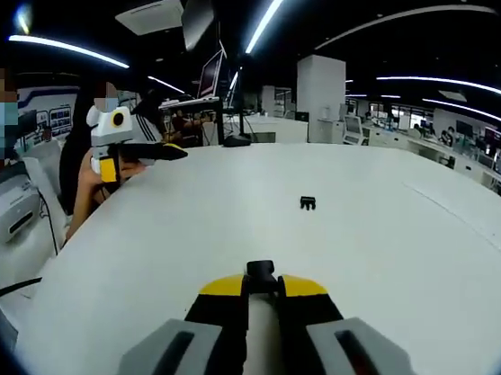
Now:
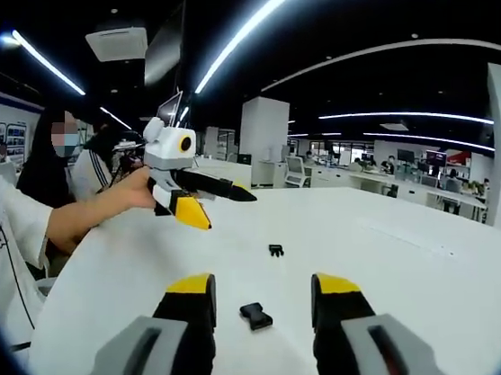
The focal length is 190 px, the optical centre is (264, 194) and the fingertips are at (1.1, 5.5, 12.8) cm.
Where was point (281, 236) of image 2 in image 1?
[315, 188]
